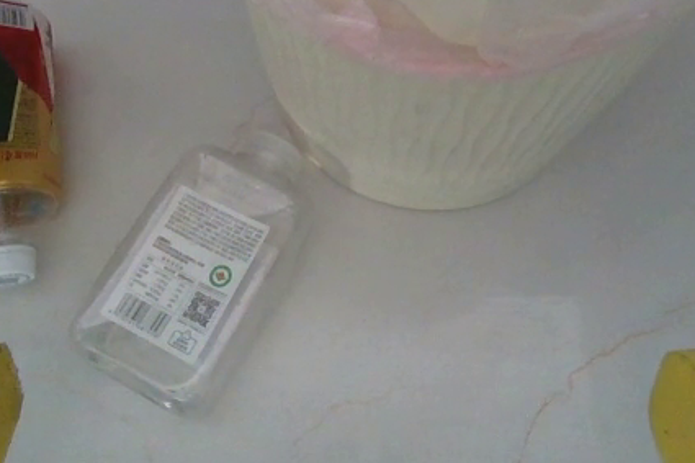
(1) How much lateral travel brings the tool tip in line with the white cap?
(A) left by 19.3cm
(B) right by 19.3cm
Solution: A
(2) How distant is the white label at (174, 292) from the gripper fingertips?
(A) 27.3cm
(B) 55.0cm
Solution: A
(3) The white cap: still ahead of the fingertips after they advance 60cm in the direction they face?
(A) Yes
(B) No
Solution: B
